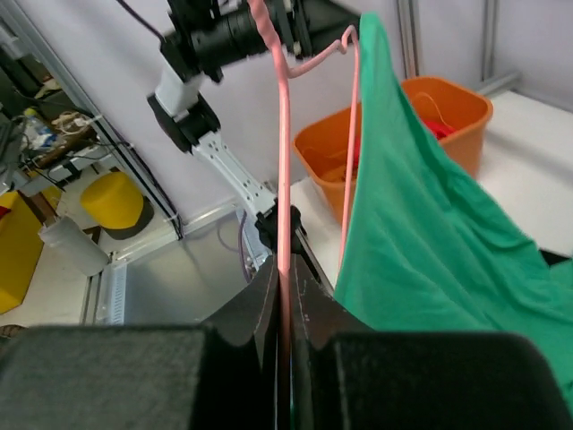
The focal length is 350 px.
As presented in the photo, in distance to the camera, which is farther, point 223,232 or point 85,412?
point 223,232

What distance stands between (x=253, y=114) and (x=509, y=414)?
915 mm

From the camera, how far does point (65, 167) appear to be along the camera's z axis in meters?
0.791

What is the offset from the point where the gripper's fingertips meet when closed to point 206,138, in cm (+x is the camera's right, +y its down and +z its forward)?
(-14.6, -16.5, 48.2)

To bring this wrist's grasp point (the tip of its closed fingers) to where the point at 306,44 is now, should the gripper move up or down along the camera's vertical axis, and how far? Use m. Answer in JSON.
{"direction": "up", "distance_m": 0.210}

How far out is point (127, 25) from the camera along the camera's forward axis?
0.695 m

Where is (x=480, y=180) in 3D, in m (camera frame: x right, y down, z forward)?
(0.428, -0.087, 0.770)

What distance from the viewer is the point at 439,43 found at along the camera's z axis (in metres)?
0.947

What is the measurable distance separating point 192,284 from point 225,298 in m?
0.114

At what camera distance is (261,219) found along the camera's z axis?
67.3 centimetres

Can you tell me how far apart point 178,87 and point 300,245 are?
39.9 cm

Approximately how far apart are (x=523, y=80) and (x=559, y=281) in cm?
67.5

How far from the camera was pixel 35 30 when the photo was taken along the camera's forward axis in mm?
643

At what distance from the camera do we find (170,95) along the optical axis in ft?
1.719

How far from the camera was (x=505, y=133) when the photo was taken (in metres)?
0.851

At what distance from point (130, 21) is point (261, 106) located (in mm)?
333

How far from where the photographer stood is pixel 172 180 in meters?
0.929

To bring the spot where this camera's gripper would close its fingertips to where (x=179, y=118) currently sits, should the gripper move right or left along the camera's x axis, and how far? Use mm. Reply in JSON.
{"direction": "left", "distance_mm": 182}

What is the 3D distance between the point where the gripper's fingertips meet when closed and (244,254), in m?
0.701

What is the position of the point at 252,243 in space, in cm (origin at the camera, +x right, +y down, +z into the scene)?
(-8.7, 5.8, 86.0)

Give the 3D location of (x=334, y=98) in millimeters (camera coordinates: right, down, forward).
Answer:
(126, -324, 937)

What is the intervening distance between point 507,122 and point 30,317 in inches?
104.80

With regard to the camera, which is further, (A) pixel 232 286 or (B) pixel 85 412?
(A) pixel 232 286

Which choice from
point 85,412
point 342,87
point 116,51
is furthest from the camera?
point 342,87

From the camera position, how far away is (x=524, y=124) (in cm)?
85.0

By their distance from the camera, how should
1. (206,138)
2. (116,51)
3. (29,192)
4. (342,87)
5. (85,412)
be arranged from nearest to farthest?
(85,412)
(206,138)
(116,51)
(29,192)
(342,87)

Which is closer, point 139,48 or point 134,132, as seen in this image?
point 139,48
